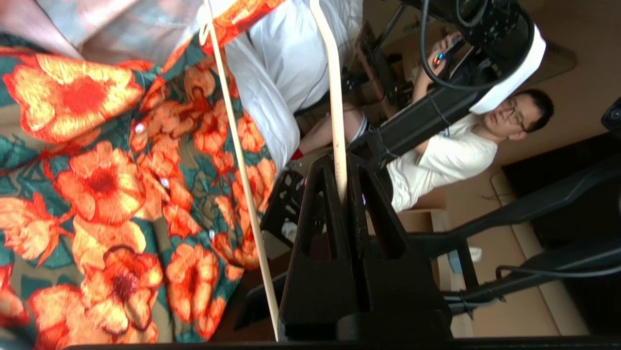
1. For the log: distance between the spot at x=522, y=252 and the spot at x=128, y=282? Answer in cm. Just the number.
138.4
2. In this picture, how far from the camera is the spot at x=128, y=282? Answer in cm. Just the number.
37.2
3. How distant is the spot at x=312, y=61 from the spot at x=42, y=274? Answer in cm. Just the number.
111.5
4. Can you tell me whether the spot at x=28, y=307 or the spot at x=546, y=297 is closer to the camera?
spot at x=28, y=307
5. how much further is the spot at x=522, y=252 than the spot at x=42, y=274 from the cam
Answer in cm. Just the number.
92.2
